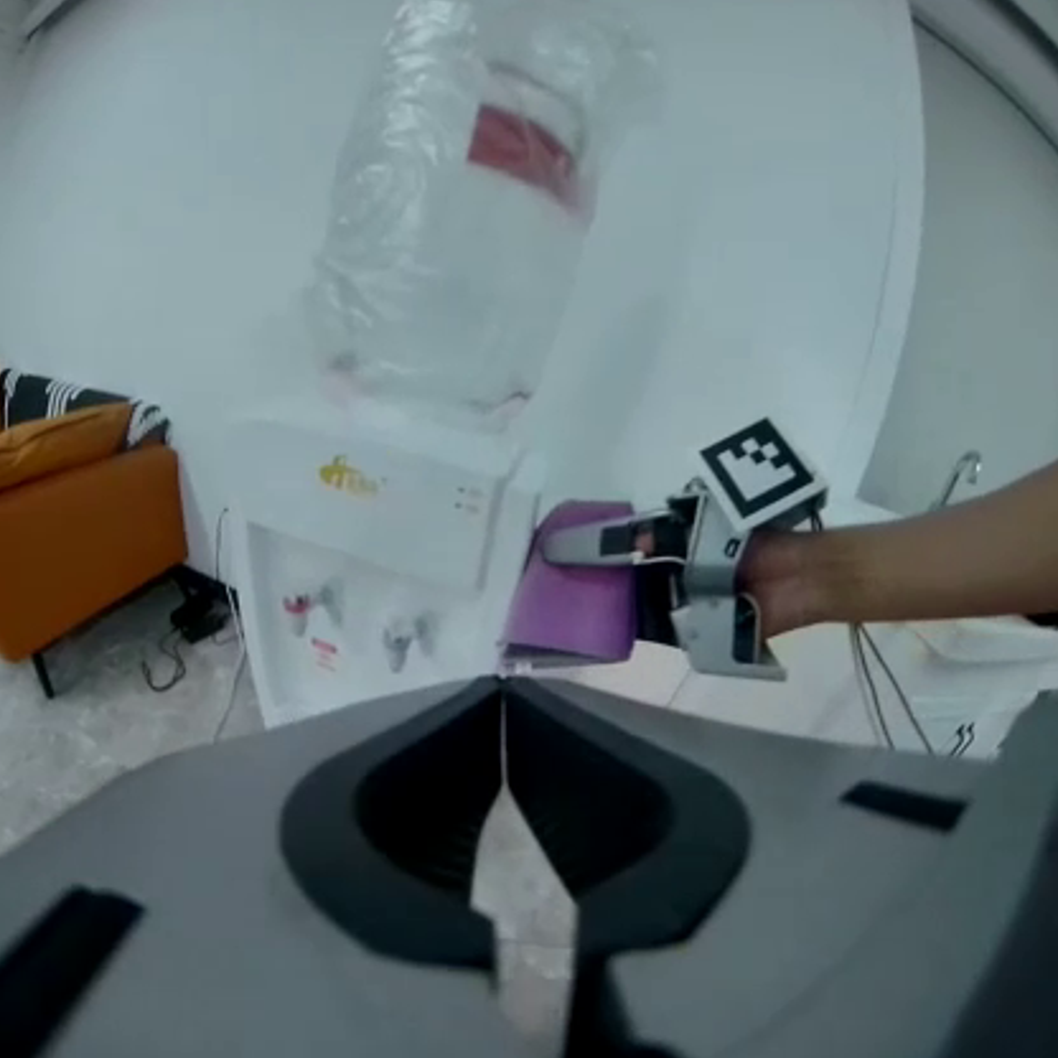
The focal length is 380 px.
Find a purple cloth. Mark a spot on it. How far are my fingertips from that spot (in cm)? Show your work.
Where the fingertips would meet: at (532, 667), depth: about 11.0 cm
Purple cloth: at (573, 614), depth: about 26.9 cm
Forward = object depth - fingertip depth = 26.9 - 11.0 = 15.9 cm
Right of the fingertips: about 4.1 cm
Down from the fingertips: about 3.6 cm
Straight-line distance = sqrt(forward^2 + right^2 + down^2) = sqrt(15.9^2 + 4.1^2 + 3.6^2) = 16.8 cm
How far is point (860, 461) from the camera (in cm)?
71.5
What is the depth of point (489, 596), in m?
0.325
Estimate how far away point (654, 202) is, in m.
0.627
